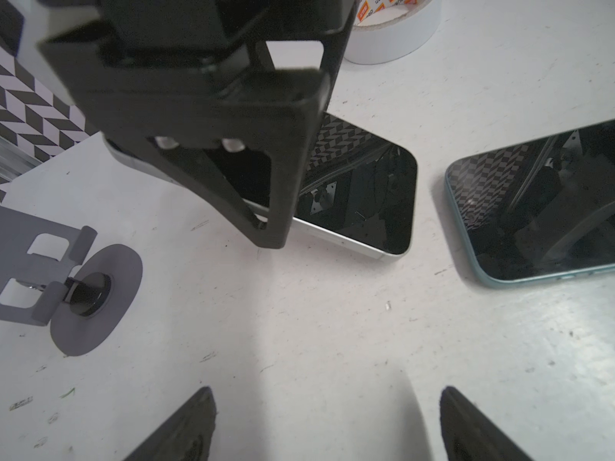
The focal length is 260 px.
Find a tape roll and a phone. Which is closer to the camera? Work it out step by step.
Tape roll: at (385, 37), depth ≈ 20.4 cm
Phone: at (557, 202), depth ≈ 12.4 cm
Comparison: 12.4 < 20.4
Answer: phone
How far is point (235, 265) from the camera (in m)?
0.176
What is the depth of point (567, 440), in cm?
9.4
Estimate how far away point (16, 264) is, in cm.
14.8
